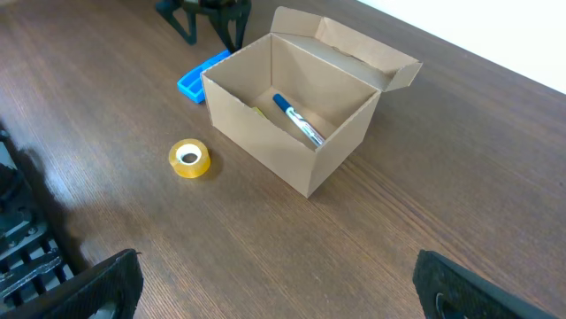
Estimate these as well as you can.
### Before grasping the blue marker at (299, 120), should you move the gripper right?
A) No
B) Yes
B

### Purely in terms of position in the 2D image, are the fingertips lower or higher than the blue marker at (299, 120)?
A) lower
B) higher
A

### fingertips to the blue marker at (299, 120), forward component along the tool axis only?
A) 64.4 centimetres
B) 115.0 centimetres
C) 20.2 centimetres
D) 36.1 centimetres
D

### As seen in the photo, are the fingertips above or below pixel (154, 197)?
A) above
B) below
B

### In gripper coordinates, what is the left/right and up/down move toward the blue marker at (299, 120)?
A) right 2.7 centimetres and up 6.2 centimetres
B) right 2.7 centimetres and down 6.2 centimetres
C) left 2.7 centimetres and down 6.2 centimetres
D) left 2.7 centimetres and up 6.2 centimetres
B

